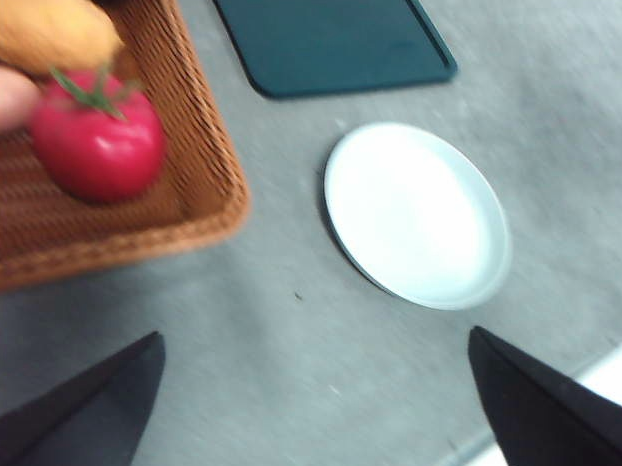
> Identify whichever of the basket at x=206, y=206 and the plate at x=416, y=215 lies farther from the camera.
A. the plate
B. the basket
A.
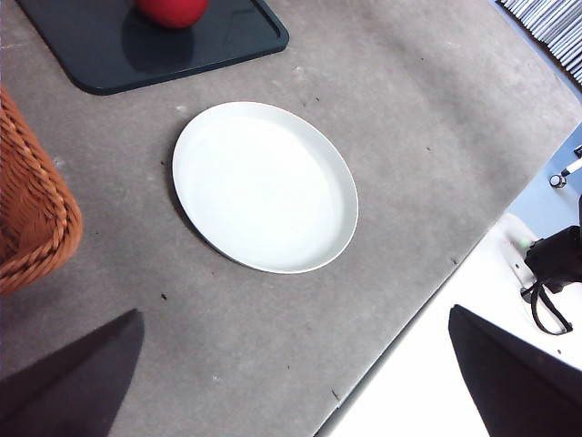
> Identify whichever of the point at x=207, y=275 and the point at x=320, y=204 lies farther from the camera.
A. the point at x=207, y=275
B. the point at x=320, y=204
B.
